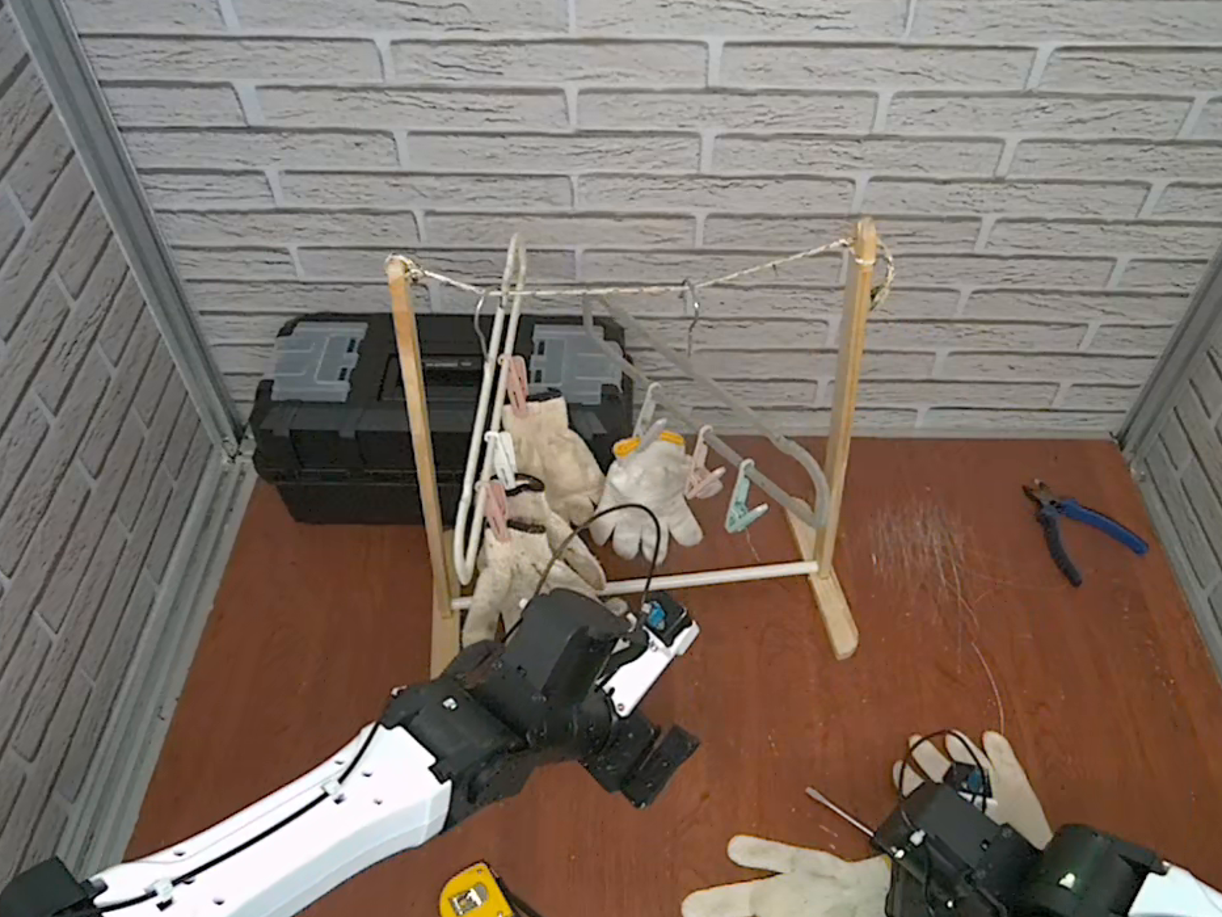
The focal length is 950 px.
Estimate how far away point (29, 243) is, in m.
0.86
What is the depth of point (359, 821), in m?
0.51
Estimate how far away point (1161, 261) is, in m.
1.07
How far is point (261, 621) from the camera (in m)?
1.04
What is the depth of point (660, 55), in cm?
89.9
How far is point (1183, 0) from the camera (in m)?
0.86
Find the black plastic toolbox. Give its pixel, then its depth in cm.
(328, 434), 100.5 cm
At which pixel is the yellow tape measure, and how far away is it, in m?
(475, 900), 0.833 m
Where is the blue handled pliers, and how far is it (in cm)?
(1053, 509), 114.7 cm
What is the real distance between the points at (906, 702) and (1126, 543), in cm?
35.9
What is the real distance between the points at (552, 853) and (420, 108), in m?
0.74
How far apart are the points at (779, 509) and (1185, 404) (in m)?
0.68
